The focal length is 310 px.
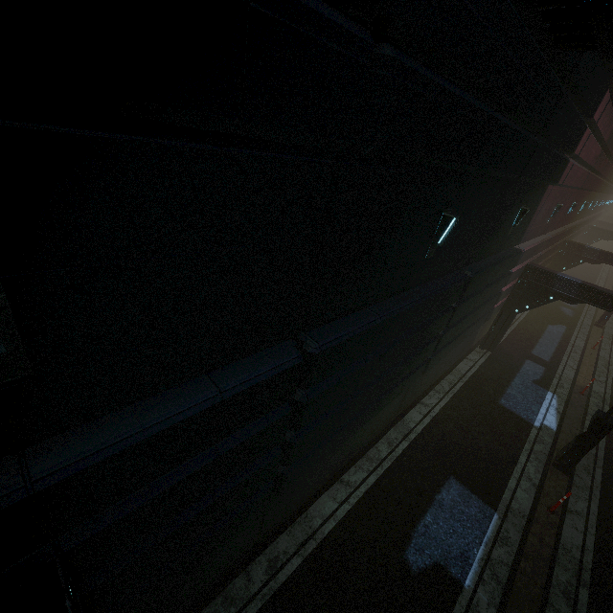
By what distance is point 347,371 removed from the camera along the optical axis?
5293 millimetres

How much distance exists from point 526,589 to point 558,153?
11050mm

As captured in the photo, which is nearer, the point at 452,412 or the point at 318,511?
the point at 318,511

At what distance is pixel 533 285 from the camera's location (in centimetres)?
1418

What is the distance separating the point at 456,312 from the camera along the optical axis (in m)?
8.82

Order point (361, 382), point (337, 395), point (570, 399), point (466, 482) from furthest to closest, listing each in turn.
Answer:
point (570, 399)
point (466, 482)
point (361, 382)
point (337, 395)

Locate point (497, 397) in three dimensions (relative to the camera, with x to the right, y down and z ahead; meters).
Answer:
(8.24, 3.94, 13.22)

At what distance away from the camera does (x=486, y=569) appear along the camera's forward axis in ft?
24.6

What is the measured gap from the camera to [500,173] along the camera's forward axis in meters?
5.88

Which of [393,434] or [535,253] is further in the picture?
[535,253]

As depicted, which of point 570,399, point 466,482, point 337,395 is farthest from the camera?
point 570,399

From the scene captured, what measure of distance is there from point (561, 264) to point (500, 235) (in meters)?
19.0

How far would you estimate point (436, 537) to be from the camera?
7922 mm

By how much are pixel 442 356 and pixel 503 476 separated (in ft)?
13.6

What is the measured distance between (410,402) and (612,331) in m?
20.6

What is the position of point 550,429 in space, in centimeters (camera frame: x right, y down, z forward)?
(966, 488, 1214)

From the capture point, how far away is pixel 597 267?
128ft

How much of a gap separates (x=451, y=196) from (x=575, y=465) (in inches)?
422

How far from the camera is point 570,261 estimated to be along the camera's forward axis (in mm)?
22266

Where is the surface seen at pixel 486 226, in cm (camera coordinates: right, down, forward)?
(442, -197, 755)

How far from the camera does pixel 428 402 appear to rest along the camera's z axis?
12.2 meters

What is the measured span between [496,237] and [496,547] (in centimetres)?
831

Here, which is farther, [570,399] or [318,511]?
[570,399]
